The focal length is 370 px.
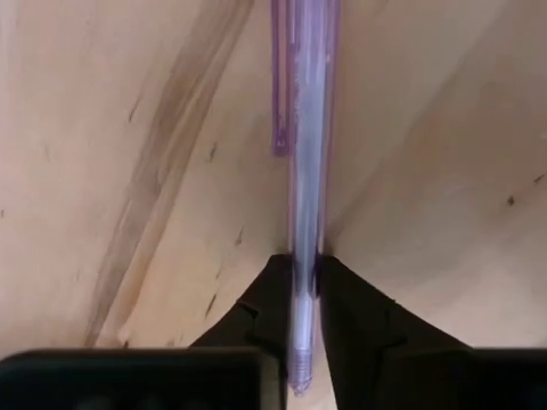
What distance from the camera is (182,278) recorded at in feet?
0.40

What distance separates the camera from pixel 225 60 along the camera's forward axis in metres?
0.09

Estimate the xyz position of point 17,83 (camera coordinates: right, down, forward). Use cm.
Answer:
(-6.5, -3.1, 9.4)

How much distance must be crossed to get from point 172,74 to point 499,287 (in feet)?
0.37

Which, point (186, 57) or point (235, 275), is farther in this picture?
point (235, 275)

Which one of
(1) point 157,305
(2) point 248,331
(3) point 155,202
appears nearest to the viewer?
(2) point 248,331

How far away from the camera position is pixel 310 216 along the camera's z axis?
4.14 inches

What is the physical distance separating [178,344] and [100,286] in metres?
0.04

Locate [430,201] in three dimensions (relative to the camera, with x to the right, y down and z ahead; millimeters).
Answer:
(42, -1, 100)

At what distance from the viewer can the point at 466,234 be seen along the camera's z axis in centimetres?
10.4

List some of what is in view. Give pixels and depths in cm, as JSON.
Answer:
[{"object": "pink-purple pencil", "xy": [304, 137], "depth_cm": 9.5}]

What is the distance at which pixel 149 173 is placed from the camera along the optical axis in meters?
0.10

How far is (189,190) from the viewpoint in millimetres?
105

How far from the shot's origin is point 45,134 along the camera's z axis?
0.330ft

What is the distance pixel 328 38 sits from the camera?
0.274ft

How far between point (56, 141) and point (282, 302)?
0.250ft

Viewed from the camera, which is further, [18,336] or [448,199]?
[18,336]

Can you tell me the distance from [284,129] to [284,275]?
37 mm
